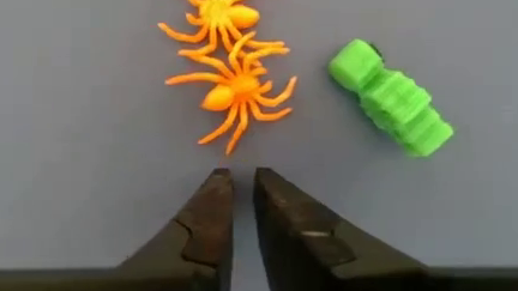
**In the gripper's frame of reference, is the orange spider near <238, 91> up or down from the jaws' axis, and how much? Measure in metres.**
up: 0.03 metres

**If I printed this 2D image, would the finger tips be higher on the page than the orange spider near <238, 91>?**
no

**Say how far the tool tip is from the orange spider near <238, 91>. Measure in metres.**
about 0.03 metres

